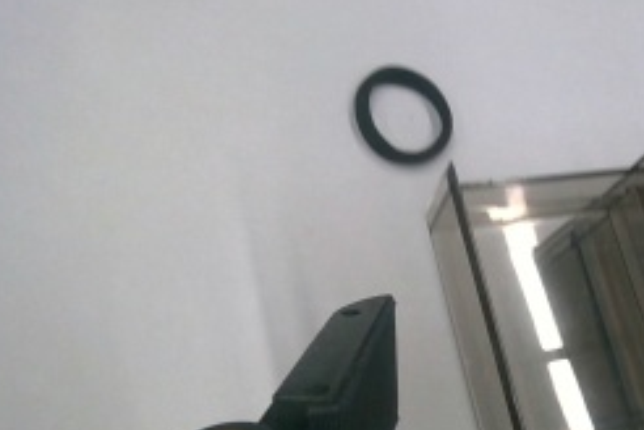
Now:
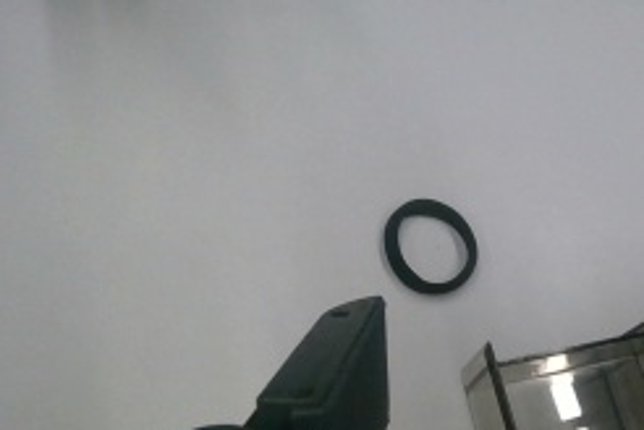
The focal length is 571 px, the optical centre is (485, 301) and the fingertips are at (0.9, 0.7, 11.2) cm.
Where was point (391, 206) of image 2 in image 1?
[362, 72]
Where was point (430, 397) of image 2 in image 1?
[400, 266]
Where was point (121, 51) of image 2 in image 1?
out of view
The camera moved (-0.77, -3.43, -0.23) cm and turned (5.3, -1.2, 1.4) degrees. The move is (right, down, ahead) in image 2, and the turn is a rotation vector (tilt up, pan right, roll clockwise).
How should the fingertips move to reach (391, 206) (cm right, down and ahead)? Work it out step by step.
In image 1: (362, 72)
Lens distortion: small
Without the rotation = (362, 72) rotated by (-5.3, 1.2, -1.4) degrees = (373, 135)
Shift in y = 135 - 206 = -71 px
Pixels from centre = 135 - 301 = -166 px
Depth = (focal length · move down - pixels from centre · move ahead) / shift = (571 · (-3.43) - (-166) · (-0.23)) / (-71) = (-1958.53 - 38.18) / (-71) = -1996.71 / (-71) = 28.1 cm
Right of the camera = (x - centre x) · depth / focal length = (391 - 485) · 28.1 / 571 = -4.6 cm
Down from the camera = (y - centre y) · depth / focal length = (206 - 301) · 28.1 / 571 = -4.7 cm
Offset = (right, down, depth) - fingertips = (-4.6, -4.7, 28.1) - (0.9, 0.7, 11.2) = (-5.5, -5.4, 16.9) cm
Between the fingers? no
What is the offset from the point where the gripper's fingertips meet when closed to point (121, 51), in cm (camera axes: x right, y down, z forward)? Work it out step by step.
In image 1: out of view, so can't triangulate
Estimated depth ≈ 26.1 cm
Right of the camera ≈ -16.8 cm
Down from the camera ≈ -11.6 cm
Offset = (right, down, depth) - fingertips = (-16.8, -11.6, 26.1) - (0.9, 0.7, 11.2) = (-17.7, -12.3, 14.9) cm
Between the fingers? no
